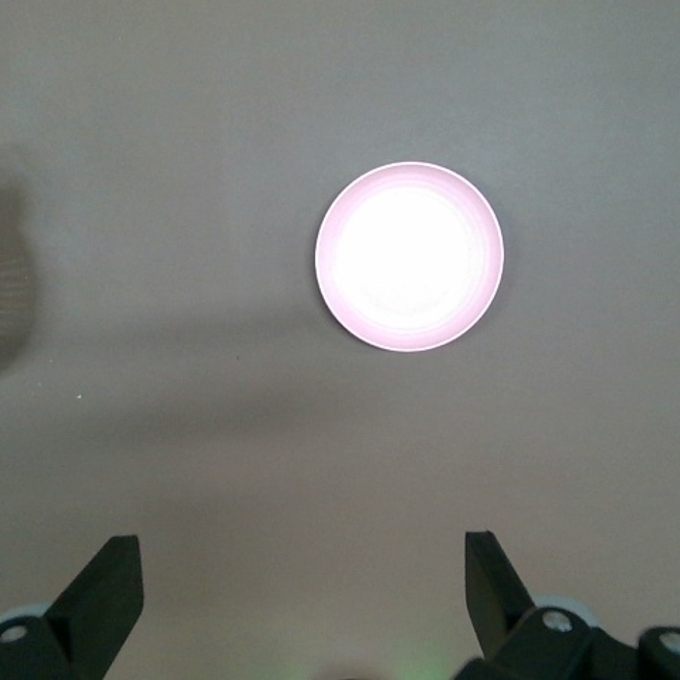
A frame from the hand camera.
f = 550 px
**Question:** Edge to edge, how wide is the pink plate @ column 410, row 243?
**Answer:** The pink plate @ column 410, row 243: about 7.7 inches.

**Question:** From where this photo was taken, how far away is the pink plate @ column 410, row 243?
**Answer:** It's about 23.0 inches away.

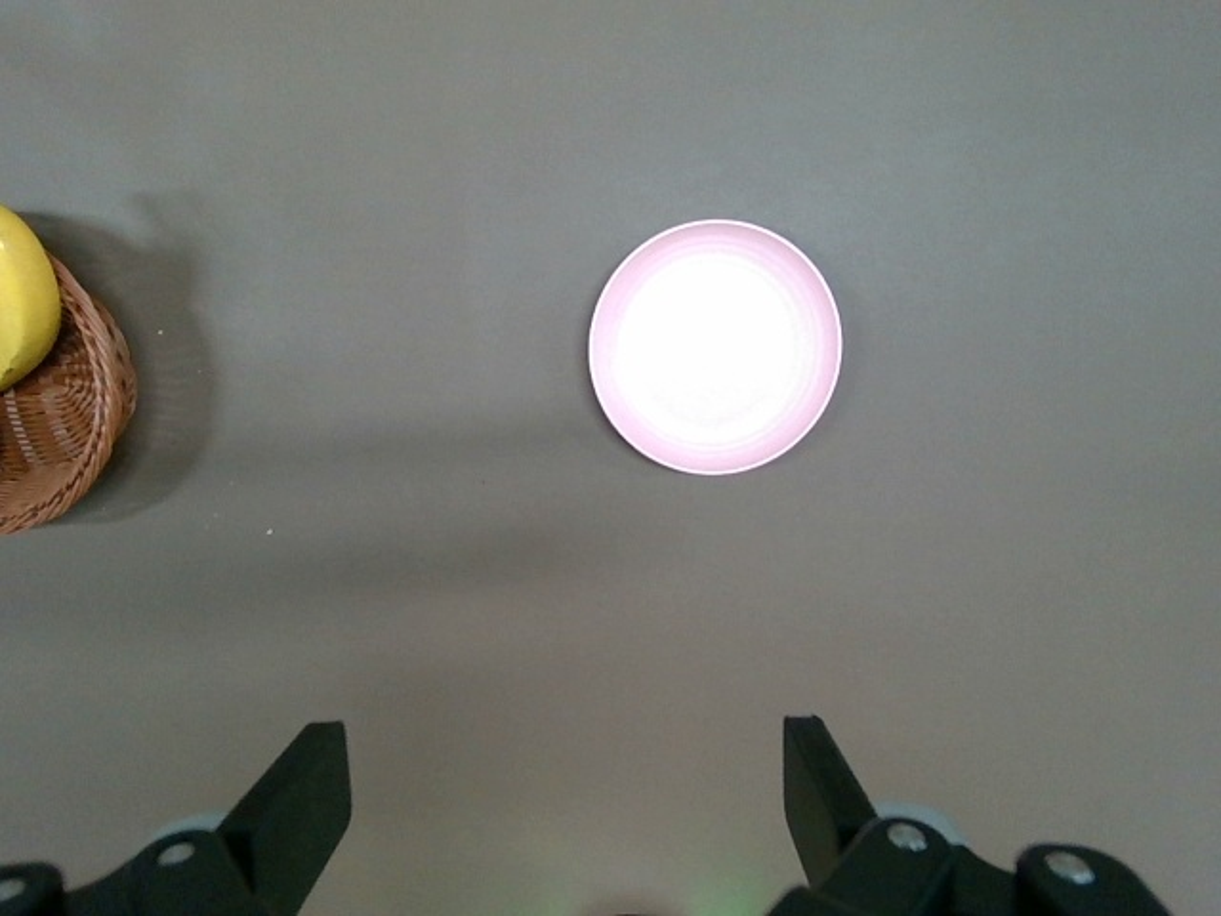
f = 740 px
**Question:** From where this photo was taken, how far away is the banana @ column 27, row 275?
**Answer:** It's about 19.4 inches away.

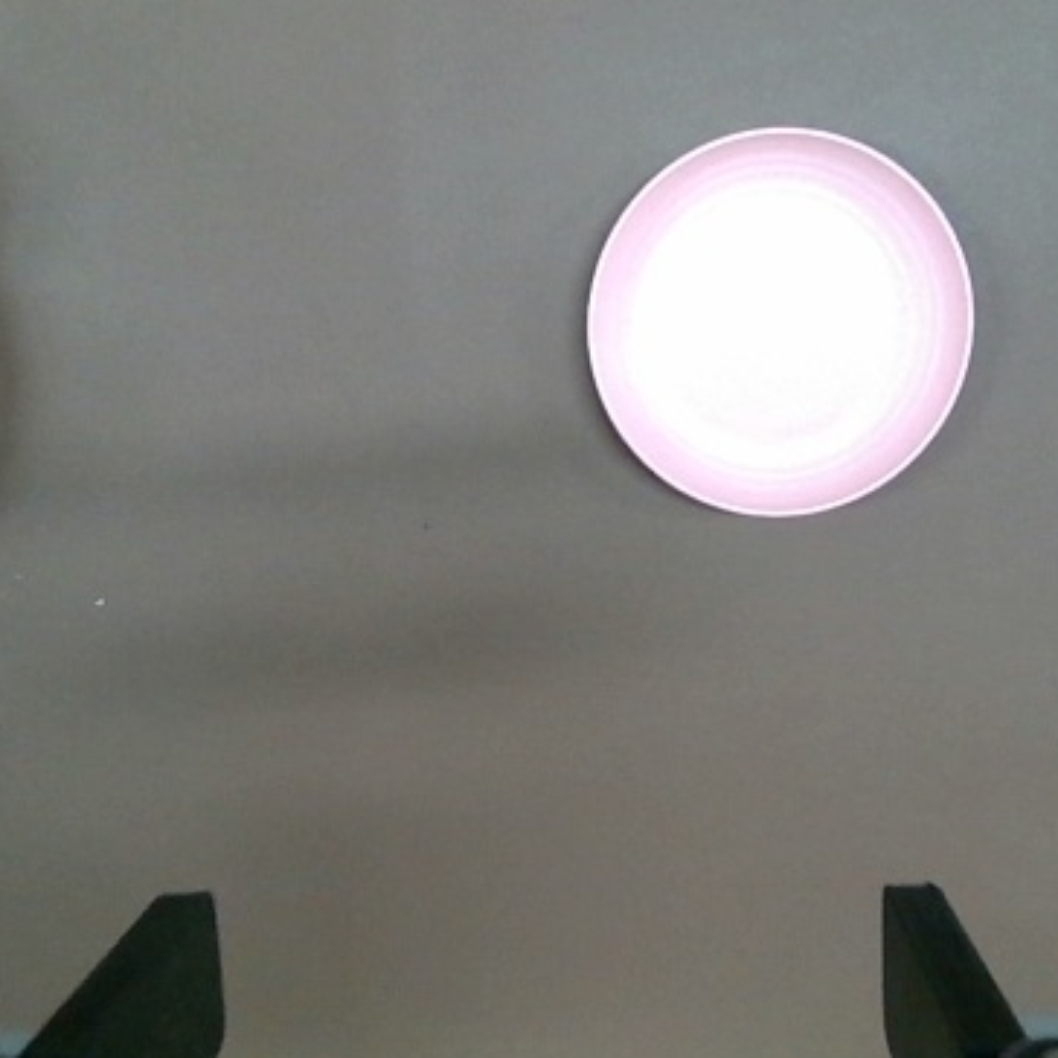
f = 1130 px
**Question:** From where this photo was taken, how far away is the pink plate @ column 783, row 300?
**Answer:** It's about 23.0 inches away.

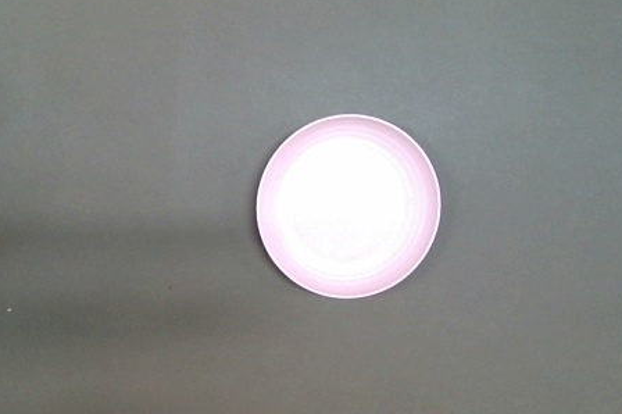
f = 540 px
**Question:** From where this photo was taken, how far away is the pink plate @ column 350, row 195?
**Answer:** It's about 23.1 inches away.

